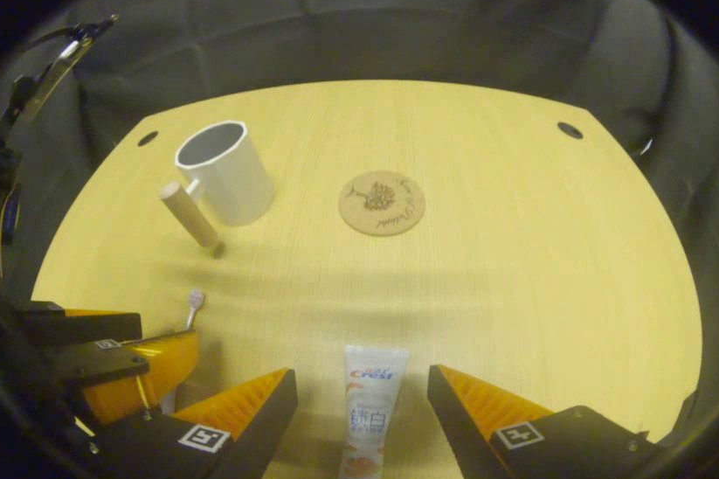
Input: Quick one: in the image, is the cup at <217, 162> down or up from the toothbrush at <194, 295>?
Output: Up.
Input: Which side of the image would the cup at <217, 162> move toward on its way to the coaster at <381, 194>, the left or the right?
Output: Right.
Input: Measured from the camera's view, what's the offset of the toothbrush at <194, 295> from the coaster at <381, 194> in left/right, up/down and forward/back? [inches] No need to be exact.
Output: Left: 7 inches, then down: 5 inches, then back: 2 inches.
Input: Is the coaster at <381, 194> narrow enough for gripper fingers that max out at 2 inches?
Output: No.
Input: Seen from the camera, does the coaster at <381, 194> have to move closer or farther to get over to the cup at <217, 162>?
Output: Closer.
